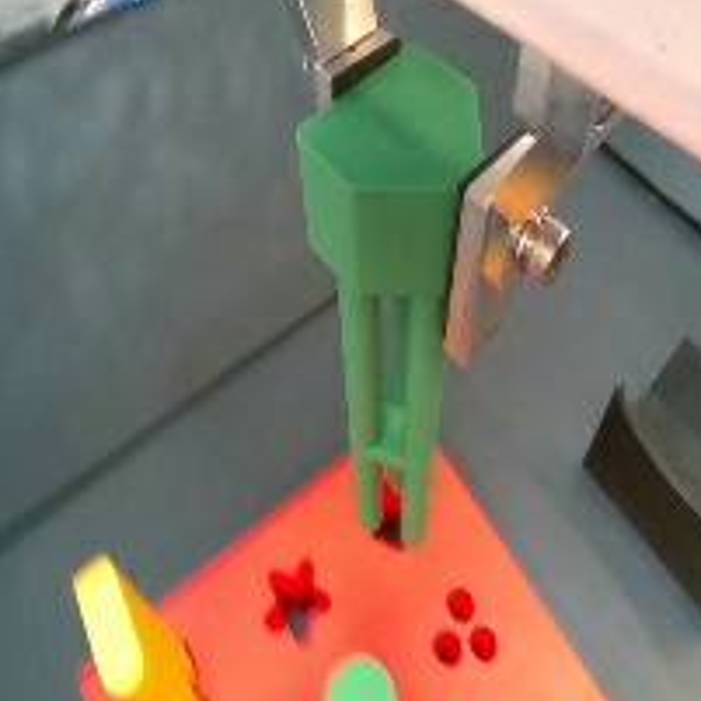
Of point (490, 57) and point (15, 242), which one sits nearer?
point (15, 242)

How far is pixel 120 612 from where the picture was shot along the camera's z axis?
215 millimetres

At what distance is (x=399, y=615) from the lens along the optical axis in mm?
304

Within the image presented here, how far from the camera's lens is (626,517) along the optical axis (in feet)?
1.221

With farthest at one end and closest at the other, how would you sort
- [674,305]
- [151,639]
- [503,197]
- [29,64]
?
[674,305]
[29,64]
[151,639]
[503,197]

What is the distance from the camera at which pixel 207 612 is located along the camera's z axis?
1.027 feet

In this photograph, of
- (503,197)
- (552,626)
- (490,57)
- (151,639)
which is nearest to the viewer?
(503,197)

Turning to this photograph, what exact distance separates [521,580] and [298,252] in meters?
0.262

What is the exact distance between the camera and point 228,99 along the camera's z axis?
1.407 ft

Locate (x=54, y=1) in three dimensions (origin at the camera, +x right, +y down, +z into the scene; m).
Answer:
(-0.381, -0.337, 0.729)

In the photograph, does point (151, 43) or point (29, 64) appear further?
point (151, 43)

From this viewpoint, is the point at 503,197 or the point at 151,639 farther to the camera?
the point at 151,639

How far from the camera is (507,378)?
1.420 feet

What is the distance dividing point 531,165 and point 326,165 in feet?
0.147

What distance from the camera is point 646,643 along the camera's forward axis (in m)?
0.334

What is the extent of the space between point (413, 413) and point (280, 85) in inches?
13.10

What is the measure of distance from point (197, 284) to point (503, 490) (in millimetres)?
260

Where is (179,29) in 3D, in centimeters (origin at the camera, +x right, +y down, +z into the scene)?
(-12.5, -17.7, 41.3)

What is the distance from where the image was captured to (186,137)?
1.375ft

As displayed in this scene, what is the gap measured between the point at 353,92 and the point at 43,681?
35.6 cm

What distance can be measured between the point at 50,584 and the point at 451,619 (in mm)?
274

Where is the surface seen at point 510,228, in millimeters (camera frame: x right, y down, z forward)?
(32, -18, 108)

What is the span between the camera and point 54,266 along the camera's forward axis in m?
0.392
